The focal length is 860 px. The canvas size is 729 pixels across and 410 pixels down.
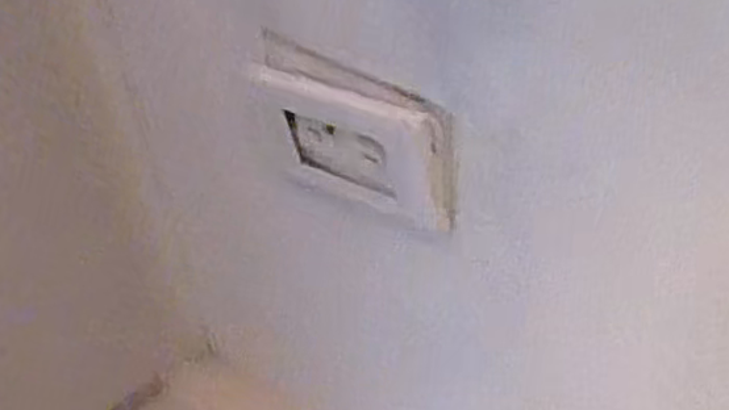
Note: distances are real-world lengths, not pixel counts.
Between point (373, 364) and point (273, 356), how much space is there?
8.6 cm

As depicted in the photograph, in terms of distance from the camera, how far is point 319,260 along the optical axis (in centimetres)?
56.4

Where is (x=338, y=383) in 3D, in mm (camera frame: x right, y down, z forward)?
(-18, 124, 598)

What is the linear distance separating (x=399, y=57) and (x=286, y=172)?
0.400ft

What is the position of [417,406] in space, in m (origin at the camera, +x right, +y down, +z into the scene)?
(0.035, 0.136, 0.571)

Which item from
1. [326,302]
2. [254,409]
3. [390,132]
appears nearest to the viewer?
[390,132]

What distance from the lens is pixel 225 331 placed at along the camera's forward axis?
2.127 ft

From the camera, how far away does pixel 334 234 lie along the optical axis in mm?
539

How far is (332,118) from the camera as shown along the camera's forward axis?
45.8cm

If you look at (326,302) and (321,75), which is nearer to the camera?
(321,75)

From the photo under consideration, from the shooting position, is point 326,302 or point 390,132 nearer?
point 390,132

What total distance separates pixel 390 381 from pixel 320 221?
0.400 ft

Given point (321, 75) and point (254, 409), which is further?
point (254, 409)

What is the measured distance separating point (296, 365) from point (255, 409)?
5.7cm

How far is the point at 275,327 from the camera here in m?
0.616

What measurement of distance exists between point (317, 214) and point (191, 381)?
0.220 metres

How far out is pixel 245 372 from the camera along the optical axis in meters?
0.642

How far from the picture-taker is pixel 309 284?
1.909ft

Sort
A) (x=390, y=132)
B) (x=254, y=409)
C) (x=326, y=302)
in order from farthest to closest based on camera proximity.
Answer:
(x=254, y=409) → (x=326, y=302) → (x=390, y=132)

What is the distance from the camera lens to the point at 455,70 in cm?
42.0

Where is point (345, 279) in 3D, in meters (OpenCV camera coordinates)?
(-0.012, 0.048, 0.556)

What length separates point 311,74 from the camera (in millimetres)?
463

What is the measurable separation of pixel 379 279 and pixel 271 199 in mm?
85
